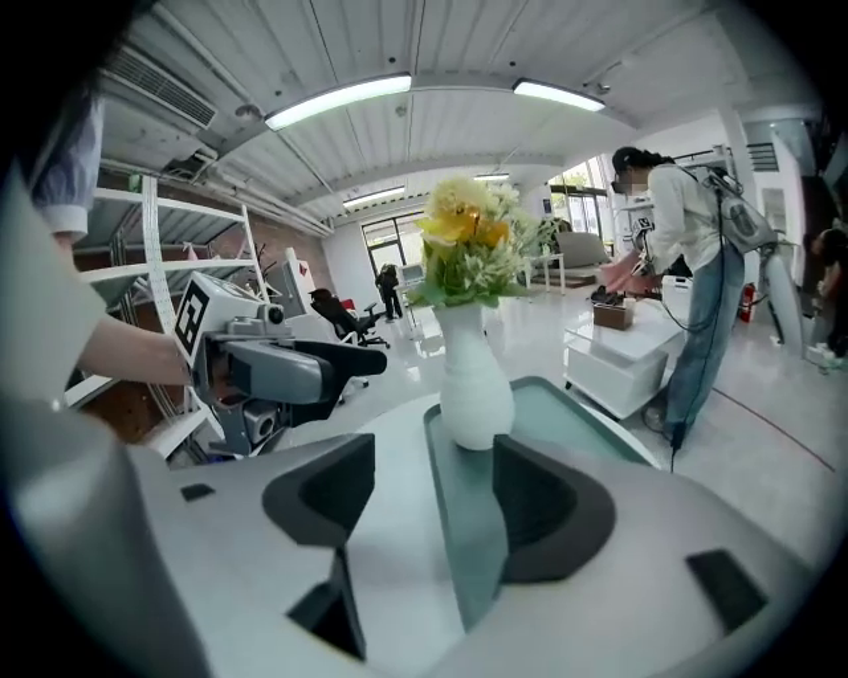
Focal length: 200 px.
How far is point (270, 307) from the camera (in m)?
0.17
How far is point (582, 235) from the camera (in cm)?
393.4
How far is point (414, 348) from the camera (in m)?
2.55
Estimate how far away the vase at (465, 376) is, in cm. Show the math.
Real size ≈ 7.5 cm
Edges: (444, 378), (505, 375)
Size in pixels = sqrt((505 - 444)^2 + (378 - 375)^2) = 61 px
Distance = focal length * real size / size in pixels = 200 * 7.5 / 61 = 24.6 cm
